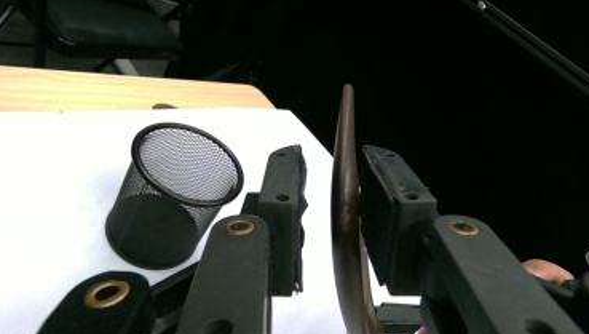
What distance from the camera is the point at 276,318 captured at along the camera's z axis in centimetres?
33.6

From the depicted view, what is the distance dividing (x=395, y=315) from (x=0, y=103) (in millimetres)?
423

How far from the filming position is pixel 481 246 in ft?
0.21

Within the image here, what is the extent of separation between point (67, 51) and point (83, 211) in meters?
0.76

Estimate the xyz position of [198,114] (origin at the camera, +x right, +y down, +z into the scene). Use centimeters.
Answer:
(-13.6, -7.5, 50.4)

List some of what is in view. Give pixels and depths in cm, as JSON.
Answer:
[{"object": "thin curved strip", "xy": [343, 224], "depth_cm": 9.2}]

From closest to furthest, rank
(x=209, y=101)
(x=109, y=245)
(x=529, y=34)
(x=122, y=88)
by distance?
(x=109, y=245) → (x=122, y=88) → (x=209, y=101) → (x=529, y=34)

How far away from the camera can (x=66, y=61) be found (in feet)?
4.57

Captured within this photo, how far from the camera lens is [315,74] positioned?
1.39 metres

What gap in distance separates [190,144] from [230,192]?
67 mm

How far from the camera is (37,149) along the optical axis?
32.9cm

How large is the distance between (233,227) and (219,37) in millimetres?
1531

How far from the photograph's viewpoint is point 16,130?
332 mm

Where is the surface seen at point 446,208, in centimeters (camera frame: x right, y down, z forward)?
(51.9, 14.1, 115.7)

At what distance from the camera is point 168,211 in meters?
0.26

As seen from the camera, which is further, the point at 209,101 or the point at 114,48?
the point at 114,48

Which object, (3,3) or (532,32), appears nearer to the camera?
(532,32)

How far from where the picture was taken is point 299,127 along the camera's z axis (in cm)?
65.1
